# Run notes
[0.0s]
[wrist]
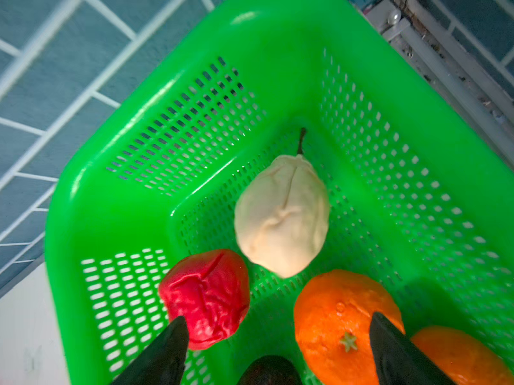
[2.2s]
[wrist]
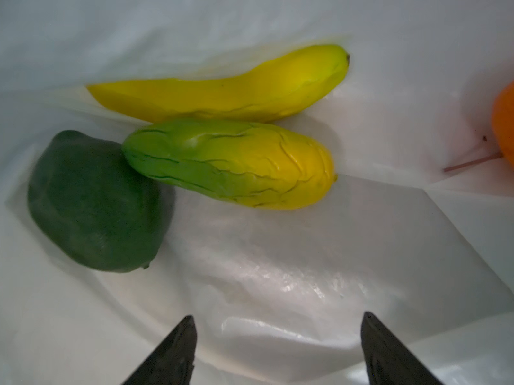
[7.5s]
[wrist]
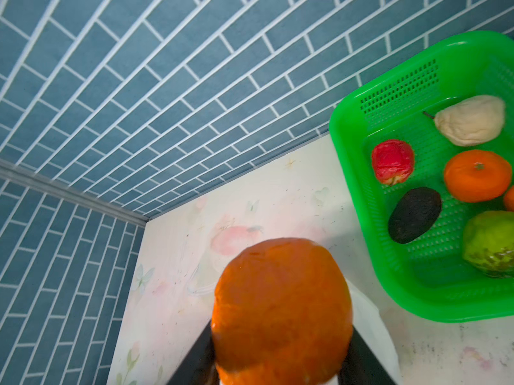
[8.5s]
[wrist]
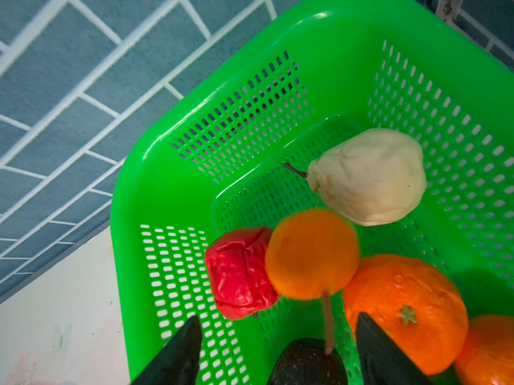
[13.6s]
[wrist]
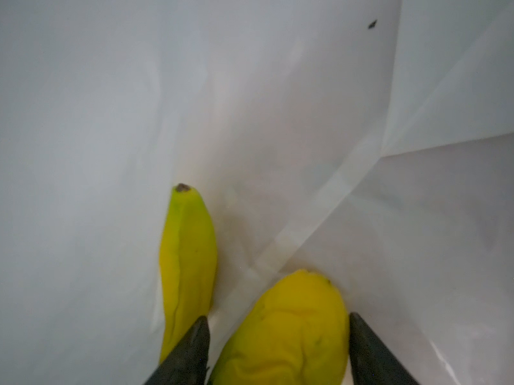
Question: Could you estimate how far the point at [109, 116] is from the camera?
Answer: 7.4 inches

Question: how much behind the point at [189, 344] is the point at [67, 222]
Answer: 5.7 inches

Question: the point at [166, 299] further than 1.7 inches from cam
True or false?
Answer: True

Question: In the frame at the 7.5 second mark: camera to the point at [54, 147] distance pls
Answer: 24.6 inches

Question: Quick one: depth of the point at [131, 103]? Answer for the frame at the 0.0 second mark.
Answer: 6.5 inches

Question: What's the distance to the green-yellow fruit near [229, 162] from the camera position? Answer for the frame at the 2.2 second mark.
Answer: 4.6 inches

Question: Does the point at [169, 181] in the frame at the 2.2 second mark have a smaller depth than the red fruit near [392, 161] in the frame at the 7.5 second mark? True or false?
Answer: True

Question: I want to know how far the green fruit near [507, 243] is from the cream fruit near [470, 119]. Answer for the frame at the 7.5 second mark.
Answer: 7.0 inches

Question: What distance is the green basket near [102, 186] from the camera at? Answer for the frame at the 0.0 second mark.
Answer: 7.7 inches

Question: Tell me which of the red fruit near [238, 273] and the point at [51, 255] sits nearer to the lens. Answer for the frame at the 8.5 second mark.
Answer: The red fruit near [238, 273]

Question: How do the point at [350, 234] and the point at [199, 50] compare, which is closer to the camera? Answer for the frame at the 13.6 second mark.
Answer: The point at [350, 234]

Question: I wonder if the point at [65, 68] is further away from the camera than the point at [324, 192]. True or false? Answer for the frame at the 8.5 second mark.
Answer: True

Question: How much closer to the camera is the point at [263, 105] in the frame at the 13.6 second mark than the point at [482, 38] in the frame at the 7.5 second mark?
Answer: 7.5 inches

